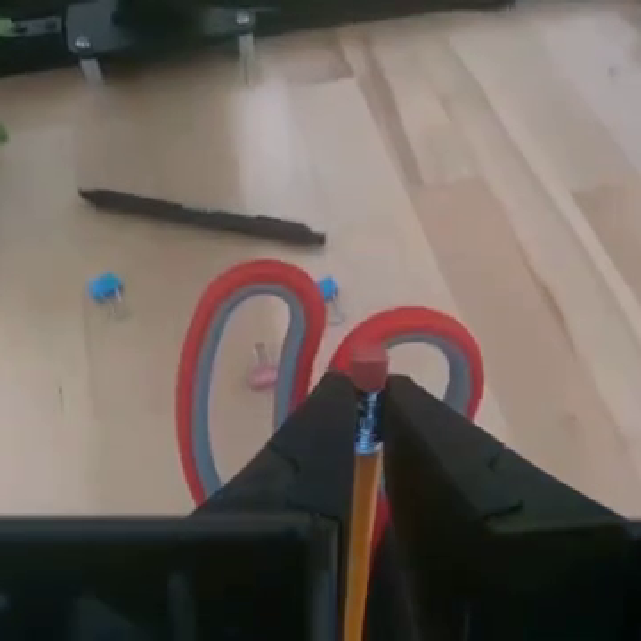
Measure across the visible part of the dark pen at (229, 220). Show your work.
Physical size ≈ 14.5 cm
Opposite edges: (80, 194), (325, 238)
Size in the image = sqrt((325 - 80)^2 + (238 - 194)^2) = 249 px
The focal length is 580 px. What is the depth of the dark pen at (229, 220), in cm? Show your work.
Depth = focal length * physical size / size in the image = 580 * 14.5 / 249 = 33.8 cm
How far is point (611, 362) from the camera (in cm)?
28.4
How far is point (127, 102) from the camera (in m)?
0.386
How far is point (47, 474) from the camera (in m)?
0.258
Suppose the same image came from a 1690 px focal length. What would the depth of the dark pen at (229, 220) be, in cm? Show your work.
Depth = focal length * physical size / size in the image = 1690 * 14.5 / 249 = 98.4 cm
